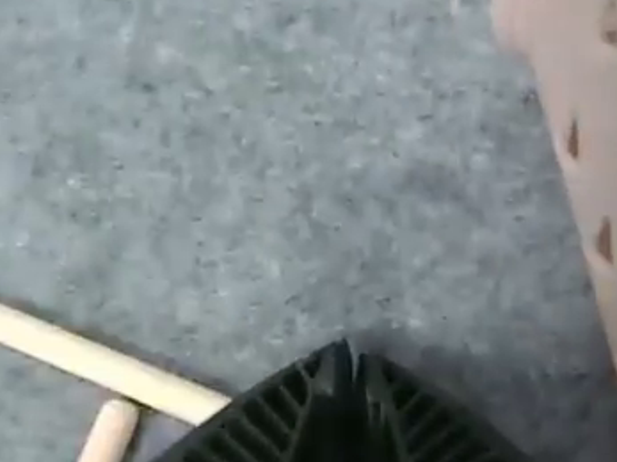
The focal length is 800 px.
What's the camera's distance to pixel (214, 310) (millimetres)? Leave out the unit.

136

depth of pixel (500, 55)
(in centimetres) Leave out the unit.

14.8

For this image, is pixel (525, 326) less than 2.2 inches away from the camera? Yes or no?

No

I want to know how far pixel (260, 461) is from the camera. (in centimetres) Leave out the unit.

10.2

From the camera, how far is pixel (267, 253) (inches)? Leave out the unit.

5.5

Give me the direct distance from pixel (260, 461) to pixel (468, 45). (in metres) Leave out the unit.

0.088

